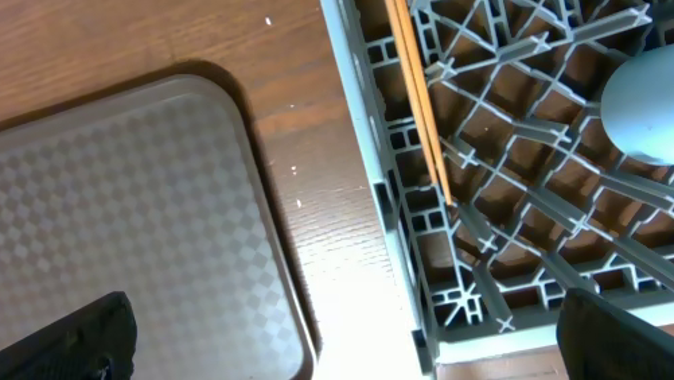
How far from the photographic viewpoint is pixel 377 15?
0.322 m

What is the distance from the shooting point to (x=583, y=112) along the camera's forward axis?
0.315 metres

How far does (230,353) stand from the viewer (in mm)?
405

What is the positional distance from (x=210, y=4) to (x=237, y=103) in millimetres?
81

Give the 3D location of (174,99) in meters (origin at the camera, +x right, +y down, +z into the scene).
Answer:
(-0.137, -0.076, 0.362)

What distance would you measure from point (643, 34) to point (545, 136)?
10.9cm

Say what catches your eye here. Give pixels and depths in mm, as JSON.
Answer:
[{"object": "rack", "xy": [373, 170], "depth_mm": 254}, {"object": "chopsticks", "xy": [410, 76], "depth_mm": 312}]

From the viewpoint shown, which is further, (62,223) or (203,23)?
(62,223)

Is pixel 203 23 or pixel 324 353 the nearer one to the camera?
pixel 203 23

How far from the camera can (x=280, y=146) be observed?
0.362 m

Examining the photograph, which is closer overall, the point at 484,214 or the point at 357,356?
the point at 484,214

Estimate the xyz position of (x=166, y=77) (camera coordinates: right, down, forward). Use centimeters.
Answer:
(-14.3, -9.4, 36.0)

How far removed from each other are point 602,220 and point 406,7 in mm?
221

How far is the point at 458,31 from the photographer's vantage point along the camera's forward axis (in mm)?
304

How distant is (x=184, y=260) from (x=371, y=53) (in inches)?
9.49

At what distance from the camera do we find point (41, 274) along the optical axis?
41.2 centimetres

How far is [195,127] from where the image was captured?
36.5cm

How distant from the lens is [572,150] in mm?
316
